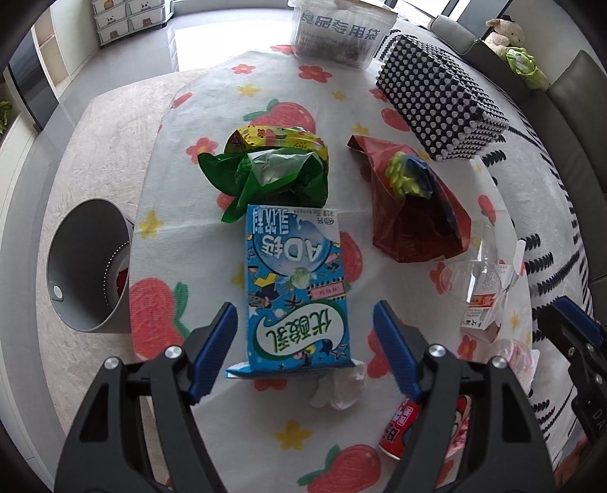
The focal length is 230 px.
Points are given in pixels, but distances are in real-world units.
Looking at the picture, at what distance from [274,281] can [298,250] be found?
2.6cm

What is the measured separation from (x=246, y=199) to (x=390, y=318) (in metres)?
0.120

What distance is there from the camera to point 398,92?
27.6cm

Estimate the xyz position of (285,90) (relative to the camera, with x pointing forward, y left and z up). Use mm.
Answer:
(258, 27, 206)

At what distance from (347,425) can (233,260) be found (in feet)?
0.568

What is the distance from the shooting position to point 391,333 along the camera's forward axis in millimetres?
89

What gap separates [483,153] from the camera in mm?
361

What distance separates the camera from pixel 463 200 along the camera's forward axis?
26.5 centimetres

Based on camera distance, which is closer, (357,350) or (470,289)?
(357,350)

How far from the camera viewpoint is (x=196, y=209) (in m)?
0.187

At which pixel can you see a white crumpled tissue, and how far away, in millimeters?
(338, 387), 147 millimeters

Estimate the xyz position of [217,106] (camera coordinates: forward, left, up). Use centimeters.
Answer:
(22.9, 10.4, 16.7)

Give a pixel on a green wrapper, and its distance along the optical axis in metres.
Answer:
(273, 171), 0.149 metres

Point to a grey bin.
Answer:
(87, 266)

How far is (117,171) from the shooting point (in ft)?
1.861

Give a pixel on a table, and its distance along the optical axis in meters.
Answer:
[197,114], 0.221 meters

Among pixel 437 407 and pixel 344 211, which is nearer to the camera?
pixel 437 407

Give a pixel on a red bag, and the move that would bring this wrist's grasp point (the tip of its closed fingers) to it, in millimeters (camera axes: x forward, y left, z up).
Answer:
(414, 216), offset (51, -92, 60)

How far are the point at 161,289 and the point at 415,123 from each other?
366 mm

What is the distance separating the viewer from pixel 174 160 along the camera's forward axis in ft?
0.646

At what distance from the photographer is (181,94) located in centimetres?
23.8

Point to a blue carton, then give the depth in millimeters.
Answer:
(294,288), 143 millimeters

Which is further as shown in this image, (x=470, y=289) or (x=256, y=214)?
(x=470, y=289)
